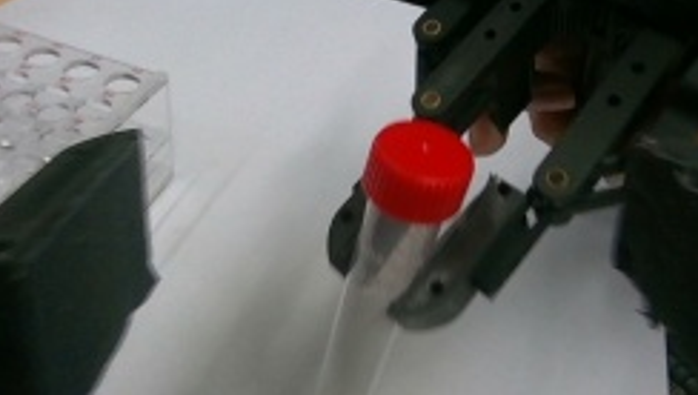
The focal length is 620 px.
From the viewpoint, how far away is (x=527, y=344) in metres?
0.311

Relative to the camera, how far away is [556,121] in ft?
0.723

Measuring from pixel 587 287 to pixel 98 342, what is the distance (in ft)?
1.012

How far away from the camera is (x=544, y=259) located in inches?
13.90

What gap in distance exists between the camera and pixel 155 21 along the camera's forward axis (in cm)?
47.8

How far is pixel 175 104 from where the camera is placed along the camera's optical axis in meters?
0.407

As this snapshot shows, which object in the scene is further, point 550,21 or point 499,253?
point 550,21

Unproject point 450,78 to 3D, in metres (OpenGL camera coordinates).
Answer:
(0.027, 0.032, -0.167)

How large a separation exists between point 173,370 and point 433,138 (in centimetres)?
19.7

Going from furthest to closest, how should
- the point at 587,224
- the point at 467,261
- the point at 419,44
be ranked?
the point at 587,224 → the point at 419,44 → the point at 467,261

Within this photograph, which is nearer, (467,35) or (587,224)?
(467,35)

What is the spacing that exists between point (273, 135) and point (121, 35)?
6.34 inches

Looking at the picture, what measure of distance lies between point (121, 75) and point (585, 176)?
0.242 m

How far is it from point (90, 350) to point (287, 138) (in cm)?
32.3

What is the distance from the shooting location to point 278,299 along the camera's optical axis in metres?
0.310

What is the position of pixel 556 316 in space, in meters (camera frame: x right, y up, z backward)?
(0.105, -0.060, -0.325)

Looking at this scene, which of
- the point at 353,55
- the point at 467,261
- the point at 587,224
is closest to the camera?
the point at 467,261

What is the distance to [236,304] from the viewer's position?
11.95 inches

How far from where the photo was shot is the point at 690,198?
0.082 meters

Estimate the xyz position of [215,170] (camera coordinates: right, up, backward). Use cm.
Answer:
(-8.0, 1.7, -36.8)

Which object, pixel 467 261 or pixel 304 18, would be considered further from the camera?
pixel 304 18

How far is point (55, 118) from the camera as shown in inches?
10.92

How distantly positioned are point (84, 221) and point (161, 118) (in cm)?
26.9
